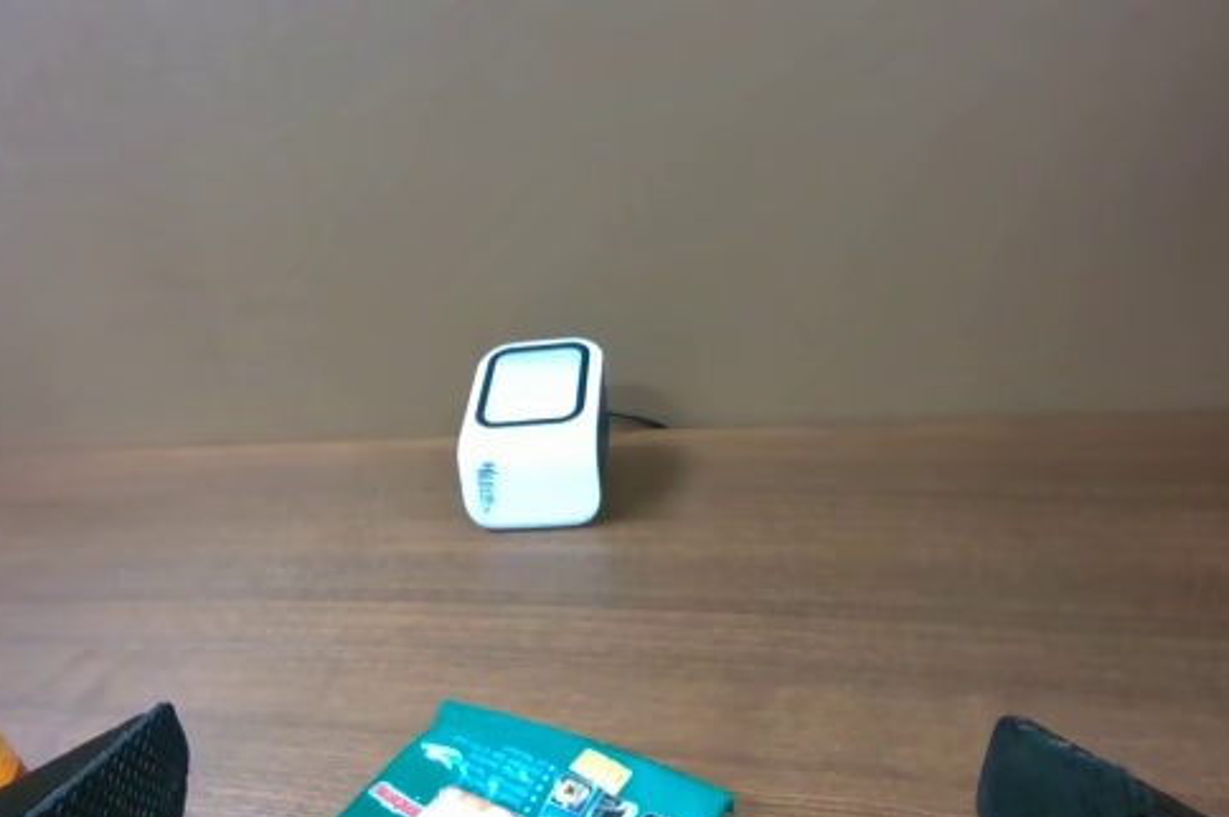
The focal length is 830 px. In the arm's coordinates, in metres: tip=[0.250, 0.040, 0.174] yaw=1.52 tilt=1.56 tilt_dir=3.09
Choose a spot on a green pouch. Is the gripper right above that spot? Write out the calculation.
Green pouch: pixel (633, 815)
Where the gripper would land: below the picture
Offset right in the picture ≈ -0.004 m
Offset up in the picture ≈ 0.140 m
Picture right, in the arm's axes = (cos(yaw), sin(yaw)) = (cos(1.52), sin(1.52)) = (0.051, 0.999)
Picture up, in the arm's axes = (-sin(yaw), cos(yaw)) = (-0.999, 0.051)
Move = offset right × picture right + offset up × picture up = -0.004 × (0.051, 0.999) + 0.140 × (-0.999, 0.051) = (-0.140, 0.003) m
Target = tip + move = (0.250, 0.040) + (-0.140, 0.003) = (0.110, 0.043) m
Distance to move = √((-0.140)² + 0.003²) = 0.140 m
Lined up (within 0.02 m)? 0.140 ≥ 0.02, so no
